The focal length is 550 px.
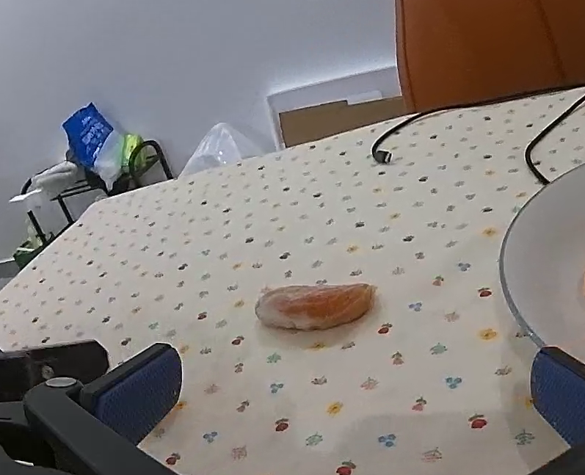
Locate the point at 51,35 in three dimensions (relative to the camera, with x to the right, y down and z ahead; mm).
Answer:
(-963, -773, 1904)

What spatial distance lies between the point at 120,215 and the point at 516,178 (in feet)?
1.362

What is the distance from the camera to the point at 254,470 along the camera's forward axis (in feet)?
0.736

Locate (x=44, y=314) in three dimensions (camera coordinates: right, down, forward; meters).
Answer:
(-0.214, 0.066, 0.435)

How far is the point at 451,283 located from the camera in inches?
11.49

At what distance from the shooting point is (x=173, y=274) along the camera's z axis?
0.419m

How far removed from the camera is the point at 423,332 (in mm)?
266

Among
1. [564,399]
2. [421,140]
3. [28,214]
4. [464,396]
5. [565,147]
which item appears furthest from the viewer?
[28,214]

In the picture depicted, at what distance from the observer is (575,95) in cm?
47.0

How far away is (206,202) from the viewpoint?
533 millimetres

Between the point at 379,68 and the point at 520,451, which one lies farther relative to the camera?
the point at 379,68

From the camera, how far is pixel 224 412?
0.264 metres

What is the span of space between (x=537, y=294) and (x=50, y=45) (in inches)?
85.13

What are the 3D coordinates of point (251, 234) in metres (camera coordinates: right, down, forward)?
(-0.033, -0.002, 0.434)

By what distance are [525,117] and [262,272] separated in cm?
28.4

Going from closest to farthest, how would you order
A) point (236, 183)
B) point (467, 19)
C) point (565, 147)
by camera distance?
1. point (565, 147)
2. point (236, 183)
3. point (467, 19)

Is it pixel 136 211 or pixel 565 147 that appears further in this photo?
pixel 136 211

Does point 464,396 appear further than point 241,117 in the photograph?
No

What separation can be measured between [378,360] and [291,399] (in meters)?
0.046

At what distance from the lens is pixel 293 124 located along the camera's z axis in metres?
1.794

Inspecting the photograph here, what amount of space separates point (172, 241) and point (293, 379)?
0.793 feet

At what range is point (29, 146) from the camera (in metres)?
2.198

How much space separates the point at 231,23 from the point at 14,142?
46.56 inches
